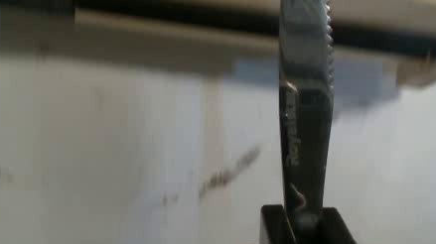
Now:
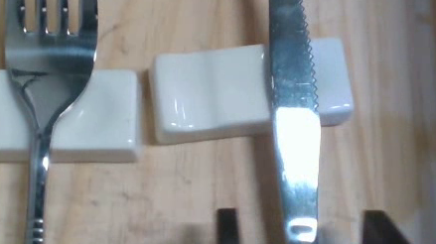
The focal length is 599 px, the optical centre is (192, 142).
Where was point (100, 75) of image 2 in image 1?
out of view
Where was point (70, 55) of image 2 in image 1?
out of view
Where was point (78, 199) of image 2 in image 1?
out of view
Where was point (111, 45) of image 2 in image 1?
out of view
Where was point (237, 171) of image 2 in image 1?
out of view
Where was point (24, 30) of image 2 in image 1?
out of view
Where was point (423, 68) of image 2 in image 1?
out of view
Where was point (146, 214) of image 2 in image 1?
out of view
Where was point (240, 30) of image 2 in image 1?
out of view
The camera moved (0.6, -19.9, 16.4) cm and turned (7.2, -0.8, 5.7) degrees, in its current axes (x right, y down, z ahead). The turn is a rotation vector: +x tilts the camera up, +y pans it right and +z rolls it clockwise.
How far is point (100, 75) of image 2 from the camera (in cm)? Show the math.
Same point in image 1: out of view, so can't triangulate
Depth by eye ≈ 22.4 cm
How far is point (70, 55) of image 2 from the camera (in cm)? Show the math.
Same point in image 1: out of view, so can't triangulate
Depth by eye ≈ 21.9 cm
